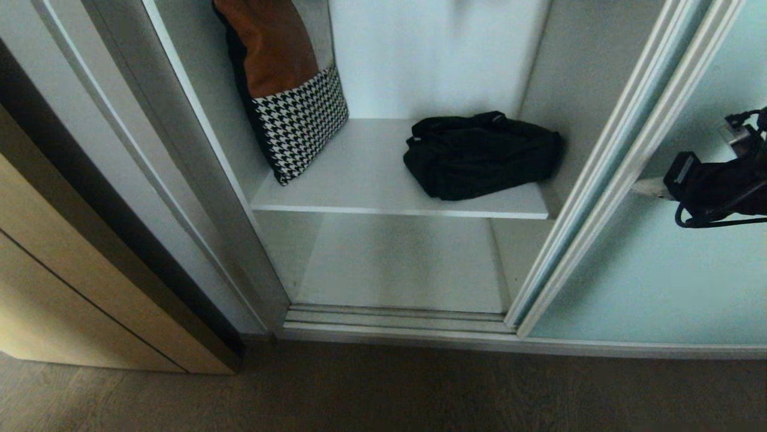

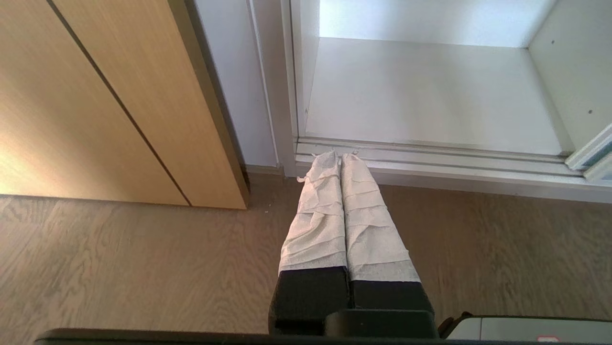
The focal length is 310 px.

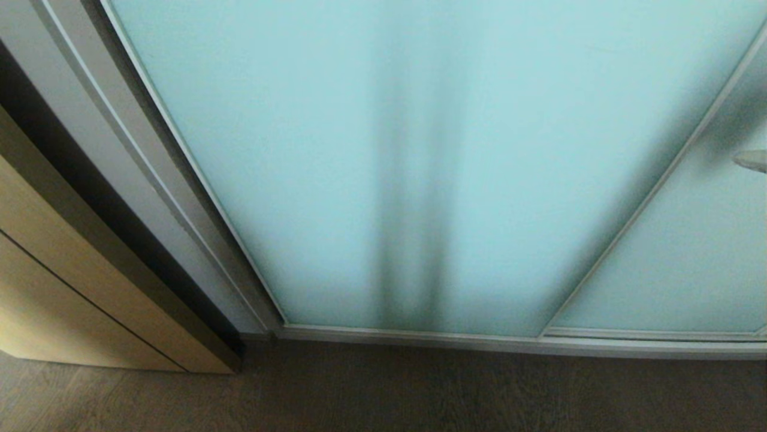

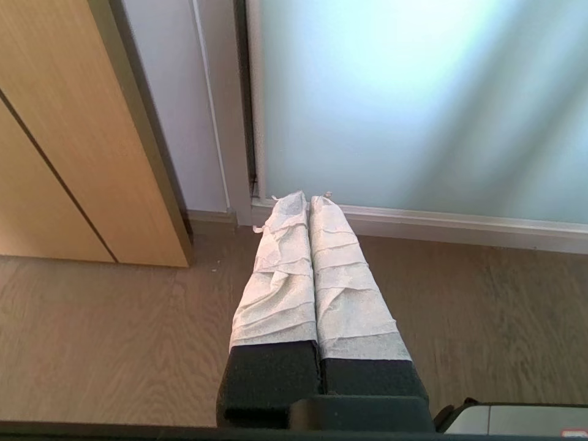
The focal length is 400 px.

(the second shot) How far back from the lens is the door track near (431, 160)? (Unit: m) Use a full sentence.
The camera depth at the door track near (431, 160) is 0.861 m.
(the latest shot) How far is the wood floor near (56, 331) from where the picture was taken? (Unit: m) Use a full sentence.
The range from the camera to the wood floor near (56, 331) is 0.751 m.
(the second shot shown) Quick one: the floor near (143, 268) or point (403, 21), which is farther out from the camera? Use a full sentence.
For point (403, 21) versus the floor near (143, 268), the deeper object is point (403, 21).
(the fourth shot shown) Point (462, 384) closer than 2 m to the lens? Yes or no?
yes
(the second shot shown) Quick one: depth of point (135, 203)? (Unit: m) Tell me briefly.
The depth of point (135, 203) is 0.873 m.
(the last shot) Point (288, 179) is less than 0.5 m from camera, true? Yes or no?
no
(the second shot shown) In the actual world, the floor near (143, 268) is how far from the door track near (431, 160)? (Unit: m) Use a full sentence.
The real-world distance between the floor near (143, 268) and the door track near (431, 160) is approximately 0.806 m.
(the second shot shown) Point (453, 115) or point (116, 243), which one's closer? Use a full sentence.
Comparing how far point (116, 243) and point (453, 115) are from the camera, the nearer is point (116, 243).
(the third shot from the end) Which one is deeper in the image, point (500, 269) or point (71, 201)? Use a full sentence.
Of the two, point (71, 201) and point (500, 269), the farther is point (71, 201).
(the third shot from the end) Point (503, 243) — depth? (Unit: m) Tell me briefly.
Point (503, 243) lies at roughly 0.798 m from the camera.
